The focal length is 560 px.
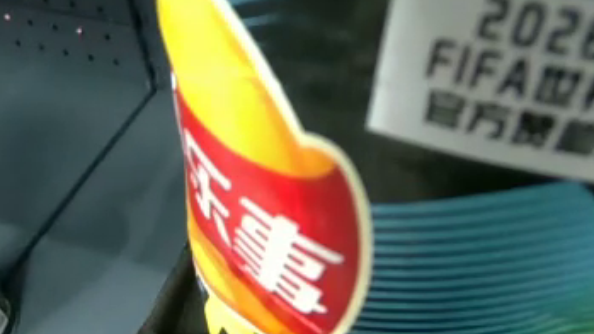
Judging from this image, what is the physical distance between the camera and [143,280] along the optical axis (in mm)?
360

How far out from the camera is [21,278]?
0.364m

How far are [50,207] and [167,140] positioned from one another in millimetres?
99

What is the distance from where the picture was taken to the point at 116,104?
479 millimetres

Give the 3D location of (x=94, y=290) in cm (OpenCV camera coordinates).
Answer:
(-12.9, 7.9, 35.6)

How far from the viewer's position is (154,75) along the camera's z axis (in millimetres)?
475

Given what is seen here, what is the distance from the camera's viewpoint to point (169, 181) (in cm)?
41.6

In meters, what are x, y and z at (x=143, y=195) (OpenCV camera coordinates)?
(-0.111, 0.021, 0.408)

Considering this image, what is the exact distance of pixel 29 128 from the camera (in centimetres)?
46.6

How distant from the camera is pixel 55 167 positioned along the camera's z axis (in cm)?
43.2

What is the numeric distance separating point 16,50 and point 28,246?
0.216 metres

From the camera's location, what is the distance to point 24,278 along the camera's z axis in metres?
0.364

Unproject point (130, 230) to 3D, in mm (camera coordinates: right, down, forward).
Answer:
(-115, 44, 387)

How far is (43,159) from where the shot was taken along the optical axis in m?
0.441
